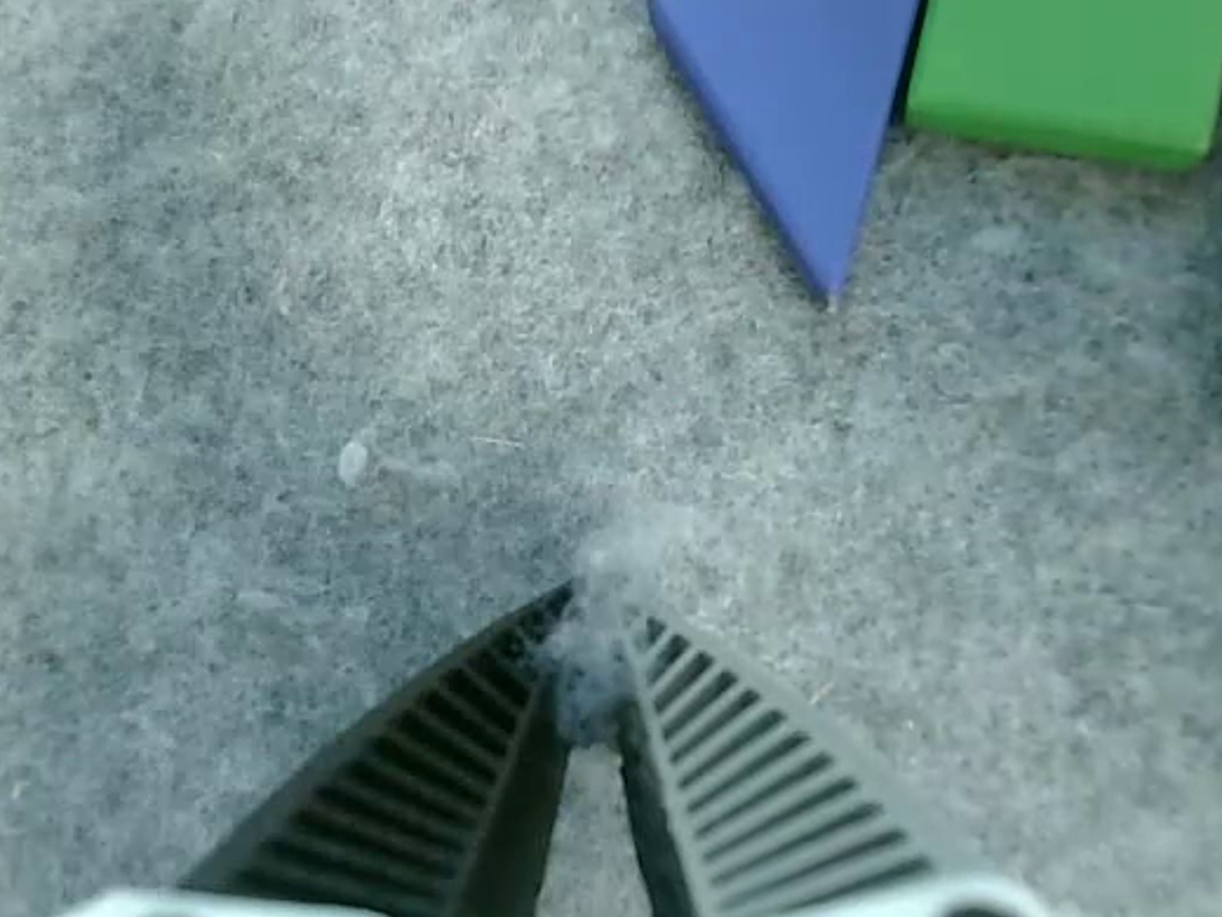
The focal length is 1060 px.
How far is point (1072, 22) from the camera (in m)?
0.128
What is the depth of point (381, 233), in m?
0.150
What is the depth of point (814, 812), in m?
0.087
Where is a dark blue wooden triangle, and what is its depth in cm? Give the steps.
Position in the image: (816, 48)
Endpoints: (658, 35), (901, 94)
Size in pixels = sqrt((901 - 658)^2 + (94 - 35)^2) = 250 px
Physical size: about 3.2 cm
Depth = focal length * physical size / size in pixels = 1060 * 3.2 / 250 = 13.6 cm
